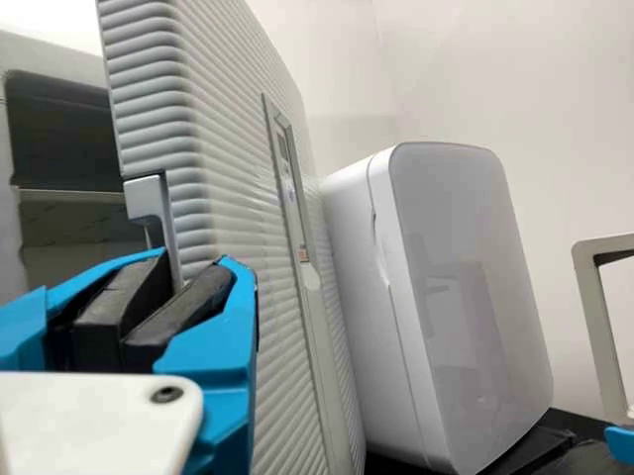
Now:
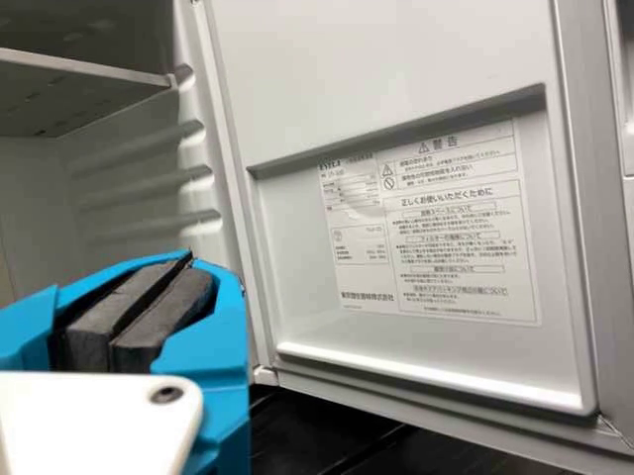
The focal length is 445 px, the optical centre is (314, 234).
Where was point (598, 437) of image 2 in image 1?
out of view
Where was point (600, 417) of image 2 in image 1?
out of view
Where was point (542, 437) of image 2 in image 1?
out of view
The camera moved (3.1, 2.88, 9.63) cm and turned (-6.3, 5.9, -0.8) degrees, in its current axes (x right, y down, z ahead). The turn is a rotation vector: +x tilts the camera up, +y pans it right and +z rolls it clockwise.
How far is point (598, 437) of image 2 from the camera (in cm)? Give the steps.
Match in image 1: out of view, so can't triangulate
Depth by eye ≈ 24.2 cm
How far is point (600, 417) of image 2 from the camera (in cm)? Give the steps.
Match in image 1: out of view, so can't triangulate
Depth by eye ≈ 24.1 cm
